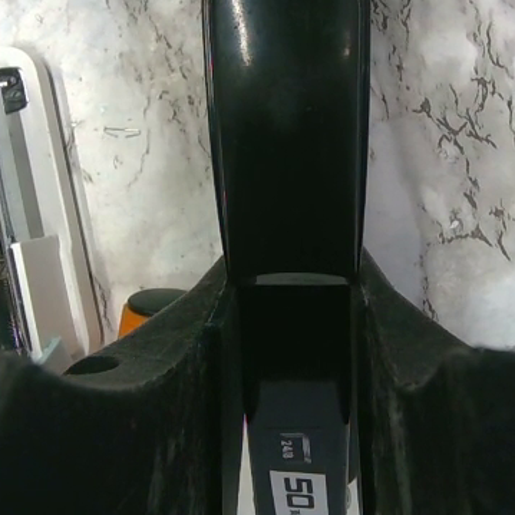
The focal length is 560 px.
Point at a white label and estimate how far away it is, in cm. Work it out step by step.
Pixel: (299, 492)
Edges: (273, 495), (327, 493)
Size in pixels = sqrt((327 - 273)^2 + (495 - 493)^2) = 54 px
Actual size ≈ 1.3 cm
Distance = focal length * actual size / size in pixels = 560 * 1.3 / 54 = 13.5 cm
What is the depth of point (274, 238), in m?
0.10
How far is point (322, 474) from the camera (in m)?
0.13
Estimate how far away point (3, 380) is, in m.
0.04
